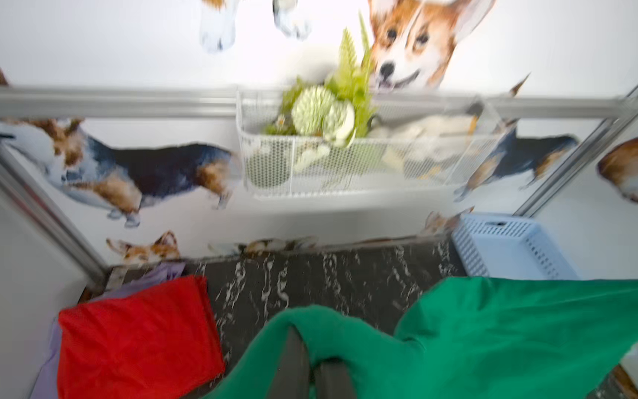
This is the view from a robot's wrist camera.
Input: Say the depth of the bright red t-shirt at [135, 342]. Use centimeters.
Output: 45.5
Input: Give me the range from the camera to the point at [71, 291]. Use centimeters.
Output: 52.9
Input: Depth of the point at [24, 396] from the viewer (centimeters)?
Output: 42.6
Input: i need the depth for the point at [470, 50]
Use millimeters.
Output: 407
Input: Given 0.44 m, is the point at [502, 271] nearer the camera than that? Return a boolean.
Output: false
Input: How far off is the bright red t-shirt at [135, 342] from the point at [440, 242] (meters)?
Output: 0.785
